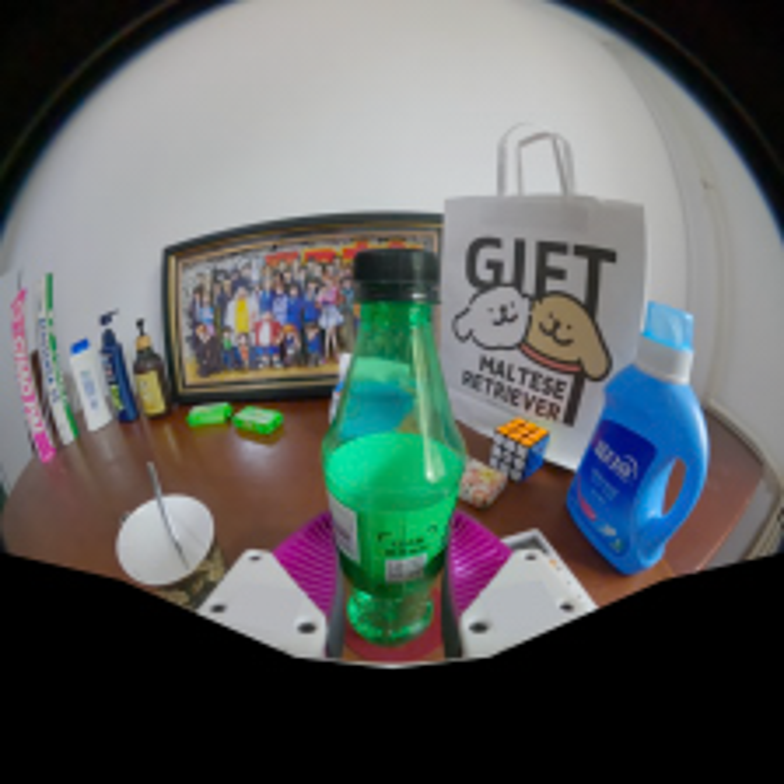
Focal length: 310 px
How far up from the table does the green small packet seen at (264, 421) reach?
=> approximately 0.023 meters
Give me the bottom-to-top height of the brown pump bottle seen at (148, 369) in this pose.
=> approximately 0.161 meters
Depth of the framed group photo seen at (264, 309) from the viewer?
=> approximately 0.545 meters
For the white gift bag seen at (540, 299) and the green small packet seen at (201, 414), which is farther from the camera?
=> the green small packet
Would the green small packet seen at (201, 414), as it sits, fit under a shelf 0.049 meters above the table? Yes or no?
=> yes
